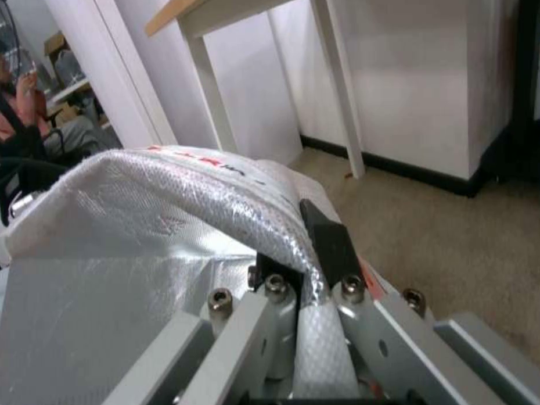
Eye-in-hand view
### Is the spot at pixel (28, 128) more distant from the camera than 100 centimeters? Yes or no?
Yes.

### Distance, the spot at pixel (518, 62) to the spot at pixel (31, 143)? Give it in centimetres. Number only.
240.1

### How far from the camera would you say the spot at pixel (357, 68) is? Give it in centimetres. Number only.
108.6

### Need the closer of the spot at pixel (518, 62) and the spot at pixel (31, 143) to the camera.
spot at pixel (518, 62)

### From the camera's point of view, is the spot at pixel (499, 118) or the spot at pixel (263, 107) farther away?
spot at pixel (263, 107)

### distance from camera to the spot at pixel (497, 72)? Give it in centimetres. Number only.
84.4

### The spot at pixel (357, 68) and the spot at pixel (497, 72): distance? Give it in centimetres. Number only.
44.2

